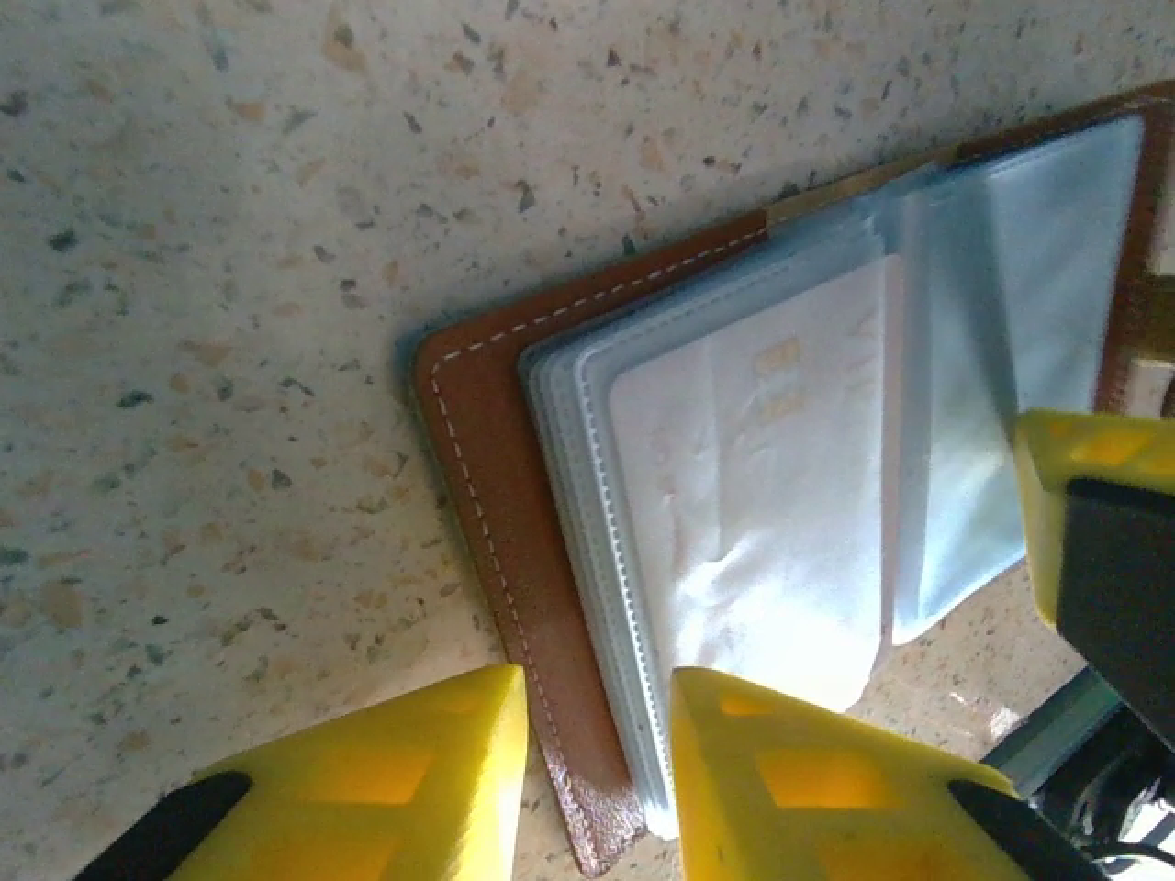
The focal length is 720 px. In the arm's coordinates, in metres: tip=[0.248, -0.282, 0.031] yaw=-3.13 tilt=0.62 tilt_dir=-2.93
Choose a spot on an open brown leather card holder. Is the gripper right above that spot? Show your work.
Open brown leather card holder: at (481, 494)
Spot straight below the gripper: (538, 642)
Offset right in the picture ≈ -0.008 m
Offset up in the picture ≈ 0.025 m
Picture right, in the arm's axes = (cos(yaw), sin(yaw)) = (cos(-3.13), sin(-3.13)) = (-1.000, -0.012)
Picture up, in the arm's axes = (-sin(yaw), cos(yaw)) = (0.012, -1.000)
Move = offset right * picture right + offset up * picture up = -0.008 * (-1.000, -0.012) + 0.025 * (0.012, -1.000) = (0.008, -0.025) m
Target = tip + move = (0.248, -0.282) + (0.008, -0.025) = (0.256, -0.307) m
Distance to move = sqrt(0.008^2 + (-0.025)^2) = 0.026 m
Lined up (within 0.02 m)? 0.026 >= 0.02, so no
